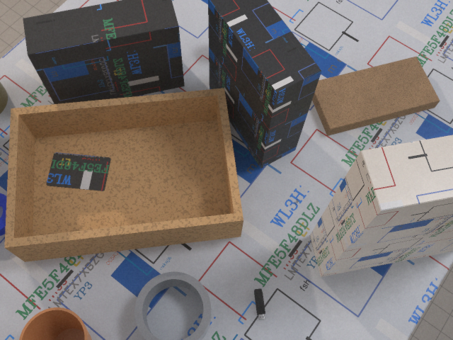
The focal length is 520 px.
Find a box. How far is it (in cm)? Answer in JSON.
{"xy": [106, 50], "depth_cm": 69.9}
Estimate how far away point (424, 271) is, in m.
0.716
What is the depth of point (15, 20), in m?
1.734
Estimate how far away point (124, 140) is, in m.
0.783
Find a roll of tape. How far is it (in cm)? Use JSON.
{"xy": [163, 285], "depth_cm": 67.4}
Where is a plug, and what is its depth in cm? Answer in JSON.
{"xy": [260, 304], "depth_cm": 68.7}
